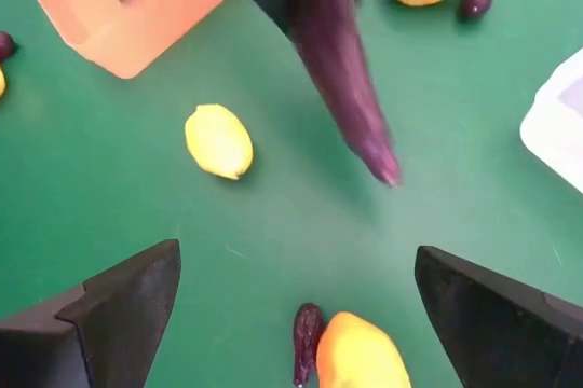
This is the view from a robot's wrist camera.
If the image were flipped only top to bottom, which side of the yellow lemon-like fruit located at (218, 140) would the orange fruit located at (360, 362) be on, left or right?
right

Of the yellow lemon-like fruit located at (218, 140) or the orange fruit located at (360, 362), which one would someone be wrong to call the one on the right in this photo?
the yellow lemon-like fruit

